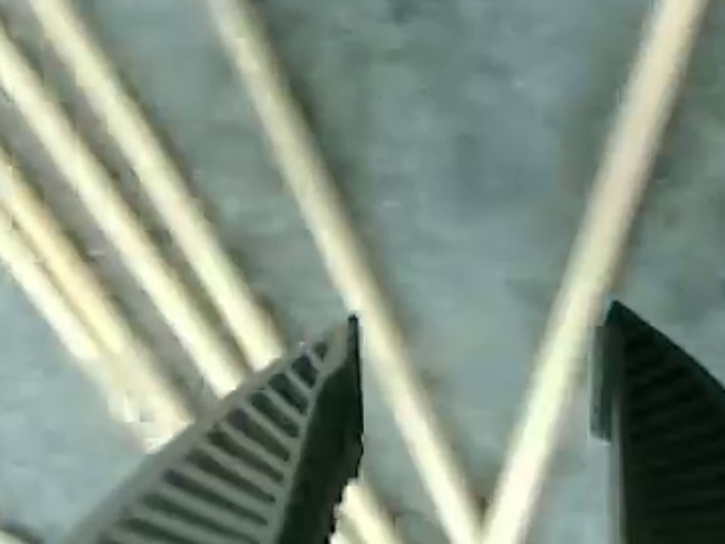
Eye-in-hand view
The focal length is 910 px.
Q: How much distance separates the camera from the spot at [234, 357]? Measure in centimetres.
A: about 17 centimetres
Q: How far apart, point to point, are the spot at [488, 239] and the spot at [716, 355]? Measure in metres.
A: about 0.04 metres
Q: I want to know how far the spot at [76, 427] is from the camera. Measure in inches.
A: about 7 inches
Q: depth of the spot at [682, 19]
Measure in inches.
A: about 5 inches
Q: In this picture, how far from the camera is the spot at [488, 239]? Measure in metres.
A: about 0.14 metres
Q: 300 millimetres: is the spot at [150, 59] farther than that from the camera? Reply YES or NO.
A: NO
